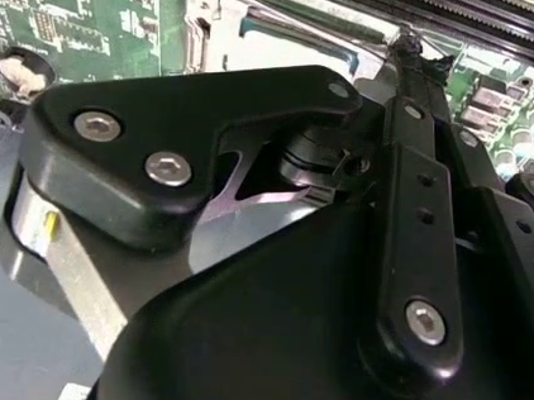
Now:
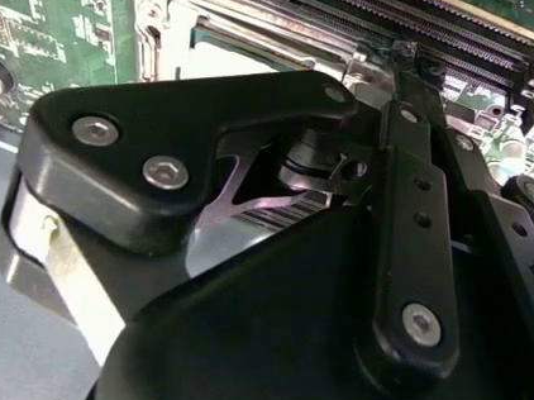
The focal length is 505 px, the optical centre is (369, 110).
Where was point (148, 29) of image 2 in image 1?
[197, 21]
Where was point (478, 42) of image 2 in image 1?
[514, 21]
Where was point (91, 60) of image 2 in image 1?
[136, 51]
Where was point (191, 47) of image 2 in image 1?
[240, 36]
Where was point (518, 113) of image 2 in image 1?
out of view
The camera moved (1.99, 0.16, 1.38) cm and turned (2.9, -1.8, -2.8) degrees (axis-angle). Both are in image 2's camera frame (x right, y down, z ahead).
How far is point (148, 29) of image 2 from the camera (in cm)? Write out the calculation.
Match in image 1: (197, 21)
Lens distortion: small
Corrected for the turn = (197, 21) rotated by (-2.9, 1.8, 2.8) degrees = (220, 40)
Shift in x = 220 - 148 = 72 px
Pixels from centre = 220 - 369 = -149 px
Depth = (focal length * move right - pixels from centre * move ahead) / shift = (505 * 1.99 - (-149) * 1.38) / 72 = (1004.95 - (-205.62)) / 72 = 1210.57 / 72 = 16.8 cm
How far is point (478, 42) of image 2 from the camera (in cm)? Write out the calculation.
Match in image 1: (514, 21)
Lens distortion: small
Corrected for the turn = (514, 21) rotated by (-2.9, 1.8, 2.8) degrees = (534, 54)
Shift in x = 534 - 478 = 56 px
Pixels from centre = 534 - 369 = 165 px
Depth = (focal length * move right - pixels from centre * move ahead) / shift = (505 * 1.99 - 165 * 1.38) / 56 = (1004.95 - 227.7) / 56 = 777.25 / 56 = 13.9 cm
